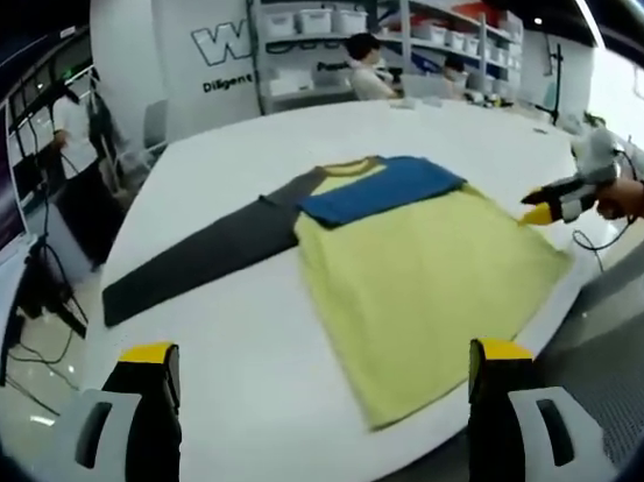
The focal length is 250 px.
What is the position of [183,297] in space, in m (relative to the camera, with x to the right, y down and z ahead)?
(-0.173, 0.072, 0.269)

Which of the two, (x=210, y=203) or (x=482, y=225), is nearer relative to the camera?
(x=482, y=225)

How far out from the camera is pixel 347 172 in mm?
464

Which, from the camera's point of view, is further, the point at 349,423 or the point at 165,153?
the point at 165,153

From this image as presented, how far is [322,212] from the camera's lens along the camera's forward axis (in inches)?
14.39

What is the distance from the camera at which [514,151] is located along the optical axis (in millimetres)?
567

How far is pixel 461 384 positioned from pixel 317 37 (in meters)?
2.371

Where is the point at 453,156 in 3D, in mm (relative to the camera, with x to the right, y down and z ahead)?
(326, -207, 525)

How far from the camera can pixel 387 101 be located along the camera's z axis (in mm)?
1099

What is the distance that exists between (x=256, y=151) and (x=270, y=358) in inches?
21.88

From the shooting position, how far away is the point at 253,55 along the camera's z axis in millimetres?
1947

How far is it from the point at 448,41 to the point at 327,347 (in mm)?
3462

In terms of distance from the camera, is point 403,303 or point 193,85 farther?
point 193,85

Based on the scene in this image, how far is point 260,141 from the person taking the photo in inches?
27.27

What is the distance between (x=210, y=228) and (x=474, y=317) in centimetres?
38.7

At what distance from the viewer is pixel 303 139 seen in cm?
66.7

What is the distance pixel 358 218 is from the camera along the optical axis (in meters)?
0.352

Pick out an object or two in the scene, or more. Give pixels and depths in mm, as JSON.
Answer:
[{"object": "long-sleeved shirt", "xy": [412, 267], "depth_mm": 278}, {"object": "dark grey sleeve", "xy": [197, 259], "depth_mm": 320}]
